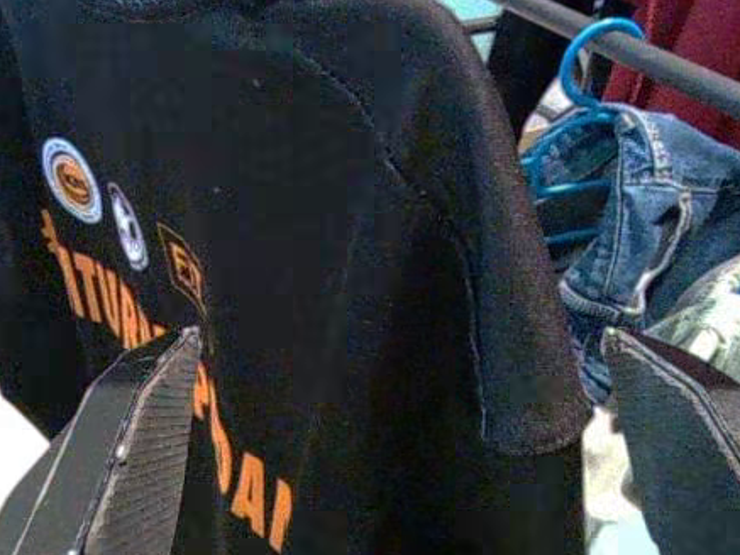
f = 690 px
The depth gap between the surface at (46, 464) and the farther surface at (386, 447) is 7.2cm.
